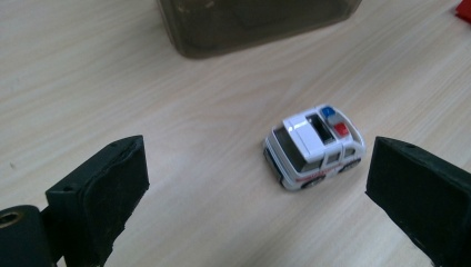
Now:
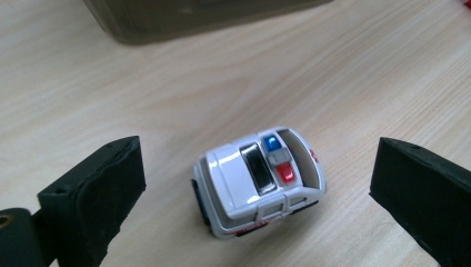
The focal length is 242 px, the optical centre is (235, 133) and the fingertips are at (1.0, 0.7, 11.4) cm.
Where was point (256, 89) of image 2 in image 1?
[297, 86]
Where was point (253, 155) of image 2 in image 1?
[316, 120]
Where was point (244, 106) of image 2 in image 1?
[290, 99]
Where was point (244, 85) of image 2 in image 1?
[288, 83]
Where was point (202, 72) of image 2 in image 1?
[255, 76]
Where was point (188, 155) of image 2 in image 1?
[254, 134]
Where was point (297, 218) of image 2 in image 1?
[342, 178]
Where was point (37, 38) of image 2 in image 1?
[124, 58]
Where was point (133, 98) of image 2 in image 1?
[205, 97]
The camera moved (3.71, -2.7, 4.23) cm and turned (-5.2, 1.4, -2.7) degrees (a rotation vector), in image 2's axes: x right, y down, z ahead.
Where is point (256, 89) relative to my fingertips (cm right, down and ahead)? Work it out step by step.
Match in image 1: (297, 86)
Lens distortion: small
Corrected for the turn = (297, 86) rotated by (5.2, -1.4, 2.7) degrees = (295, 66)
Parallax in x = 295 - 256 = 39 px
Pixels from centre = 295 - 235 = 60 px
Depth = (focal length * move right - pixels from centre * move ahead) / parallax = (242 * 3.71 - 60 * 4.23) / 39 = (897.82 - 253.8) / 39 = 644.02 / 39 = 16.5 cm
Right of the camera = (x - centre x) * depth / focal length = (256 - 235) * 16.5 / 242 = 1.4 cm
Down from the camera = (y - centre y) * depth / focal length = (89 - 133) * 16.5 / 242 = -3.0 cm
Offset = (right, down, depth) - fingertips = (1.4, -3.0, 16.5) - (1.0, 0.7, 11.4) = (0.4, -3.7, 5.1) cm
Is that point where the fingertips would close? no
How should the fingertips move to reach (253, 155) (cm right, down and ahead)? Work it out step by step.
Match in image 1: (316, 120)
Lens distortion: small
Corrected for the turn = (316, 120) rotated by (5.2, -1.4, 2.7) degrees = (311, 102)
Parallax in x = 311 - 253 = 58 px
Pixels from centre = 311 - 235 = 76 px
Depth = (focal length * move right - pixels from centre * move ahead) / parallax = (242 * 3.71 - 76 * 4.23) / 58 = (897.82 - 321.48) / 58 = 576.34 / 58 = 9.9 cm
Right of the camera = (x - centre x) * depth / focal length = (253 - 235) * 9.9 / 242 = 0.7 cm
Down from the camera = (y - centre y) * depth / focal length = (155 - 133) * 9.9 / 242 = 0.9 cm
Offset = (right, down, depth) - fingertips = (0.7, 0.9, 9.9) - (1.0, 0.7, 11.4) = (-0.3, 0.2, -1.5) cm
Is that point where the fingertips would close? yes
